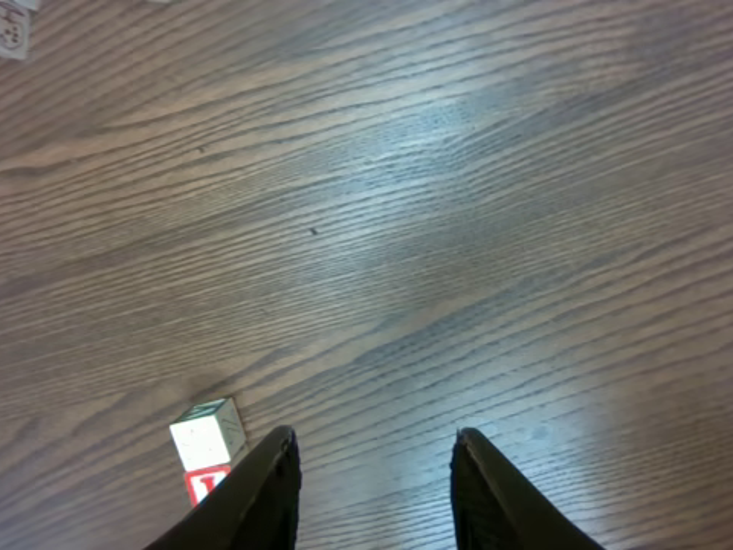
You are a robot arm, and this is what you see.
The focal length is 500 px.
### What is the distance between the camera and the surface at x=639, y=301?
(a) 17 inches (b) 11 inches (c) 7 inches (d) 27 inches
(b)

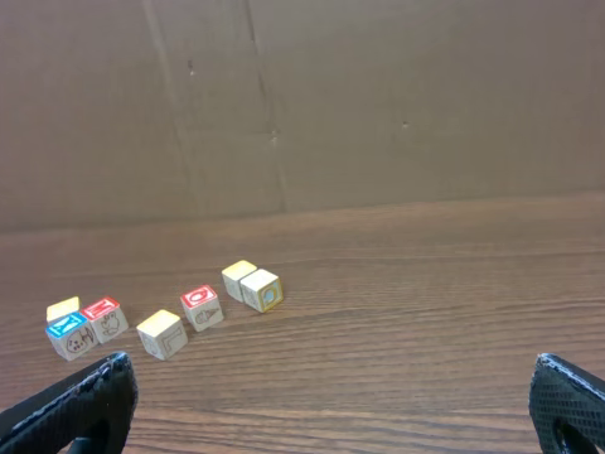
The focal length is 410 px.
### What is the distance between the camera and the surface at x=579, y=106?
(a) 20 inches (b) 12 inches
(a)

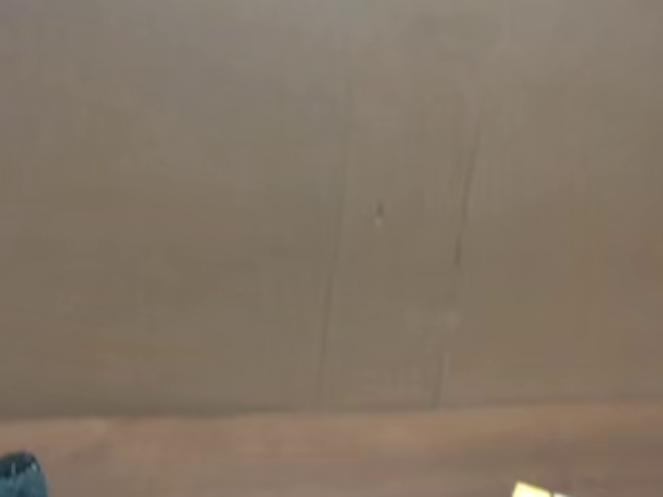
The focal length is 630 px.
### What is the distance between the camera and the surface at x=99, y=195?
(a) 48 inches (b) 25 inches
(b)

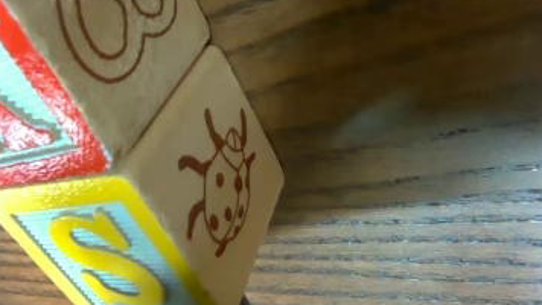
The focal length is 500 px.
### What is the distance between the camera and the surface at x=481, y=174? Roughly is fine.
3 inches

